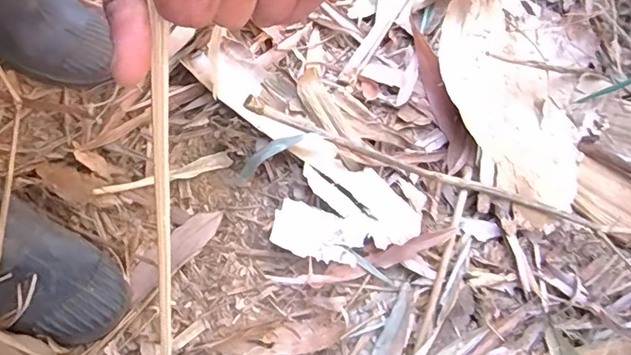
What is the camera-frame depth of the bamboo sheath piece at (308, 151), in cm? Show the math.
Edges: (202, 53), (406, 242)
Actual size across the line of sight ~ 32.8 cm
Apparent size = sqrt((406 - 202)**2 + (242 - 53)**2) = 278 px
Focal length ~ 470 px
Depth = focal length * actual size / apparent size = 470 * 32.8 / 278 = 55.5 cm
